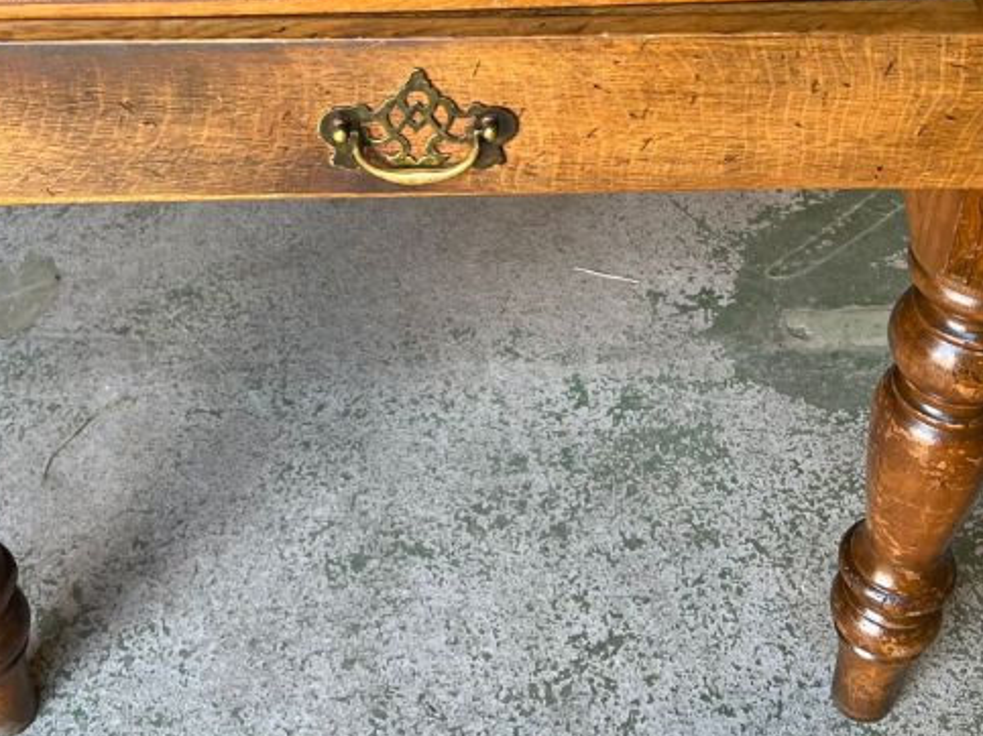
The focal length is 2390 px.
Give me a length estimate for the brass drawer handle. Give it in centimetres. about 12 cm
